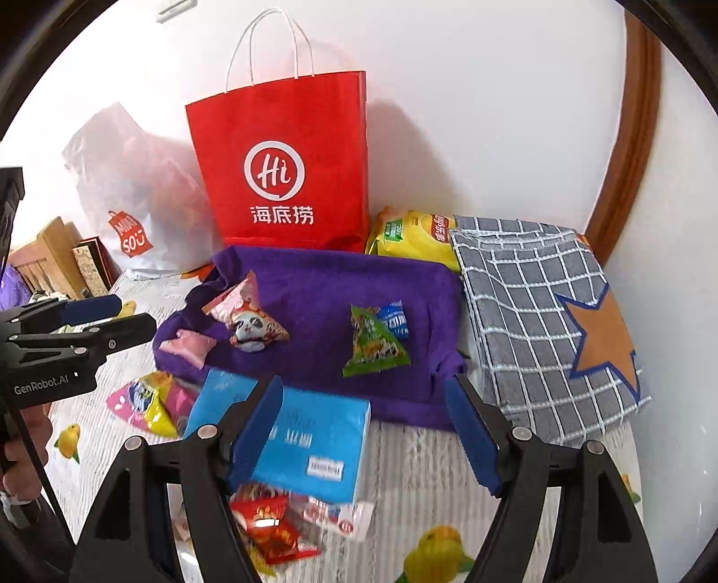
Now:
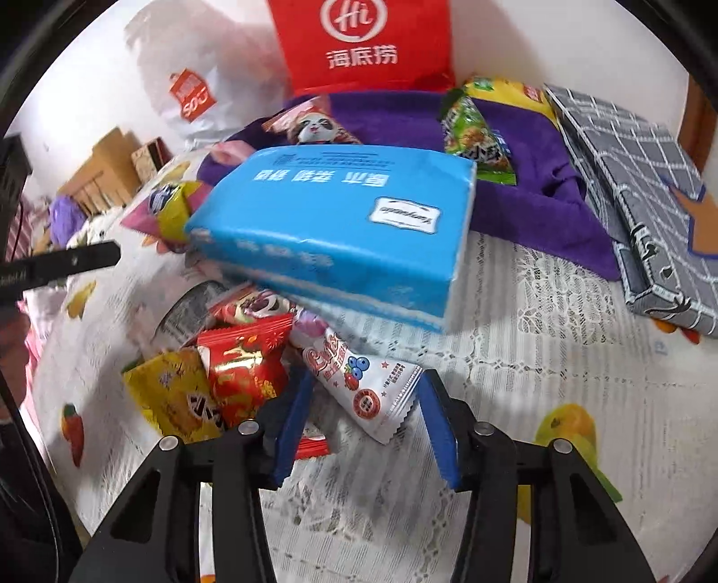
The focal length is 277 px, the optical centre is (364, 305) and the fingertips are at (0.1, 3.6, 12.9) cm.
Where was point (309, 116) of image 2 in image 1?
[242, 315]
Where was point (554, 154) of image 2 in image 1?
[443, 337]
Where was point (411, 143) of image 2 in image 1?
[328, 325]
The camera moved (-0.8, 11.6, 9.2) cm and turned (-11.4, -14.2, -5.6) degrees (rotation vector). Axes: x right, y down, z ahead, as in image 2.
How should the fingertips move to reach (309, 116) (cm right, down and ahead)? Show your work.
In image 1: (242, 315)
Lens distortion: too large to triangulate
Depth by eye ≈ 20.7 cm
Right of the camera ≈ -5.0 cm
Down from the camera ≈ -17.3 cm
Offset = (right, down, depth) − fingertips = (-5.0, -17.3, 20.7) − (0.1, 3.6, 12.9) = (-5.1, -20.9, 7.8) cm
Between the fingers? no
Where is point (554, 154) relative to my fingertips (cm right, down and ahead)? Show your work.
In image 1: (443, 337)
Lens distortion: too large to triangulate
Depth by eye ≈ 16.5 cm
Right of the camera ≈ 15.8 cm
Down from the camera ≈ -12.6 cm
Offset = (right, down, depth) − fingertips = (15.8, -12.6, 16.5) − (0.1, 3.6, 12.9) = (15.7, -16.2, 3.6) cm
Between the fingers? no
